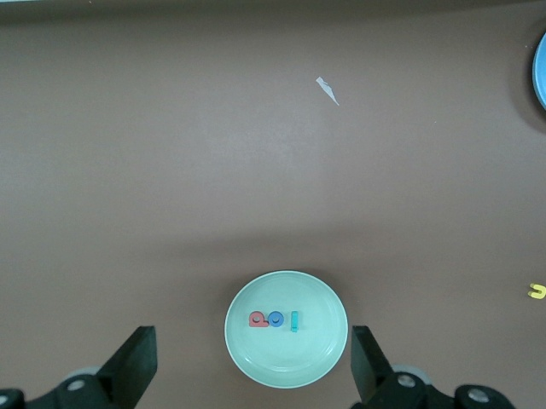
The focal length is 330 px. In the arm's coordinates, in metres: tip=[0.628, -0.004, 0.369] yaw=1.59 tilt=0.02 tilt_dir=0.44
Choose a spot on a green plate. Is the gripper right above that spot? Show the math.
Green plate: pixel (286, 366)
Going straight down, the gripper lands at: (267, 221)
Gap right in the image ≈ 0.026 m
Gap up in the image ≈ -0.246 m
Image right, in the arm's axes = (cos(yaw), sin(yaw)) = (cos(1.59), sin(1.59)) = (-0.019, 1.000)
Image up, in the arm's axes = (-sin(yaw), cos(yaw)) = (-1.000, -0.019)
Move = gap right · image right + gap up · image up = 0.026 · (-0.019, 1.000) + (-0.246) · (-1.000, -0.019) = (0.246, 0.031) m
New position = tip + move = (0.628, -0.004) + (0.246, 0.031) = (0.874, 0.027) m
Distance to move = √(0.246² + 0.031²) = 0.248 m
Lined up (within 0.02 m)? 0.248 ≥ 0.02, so no
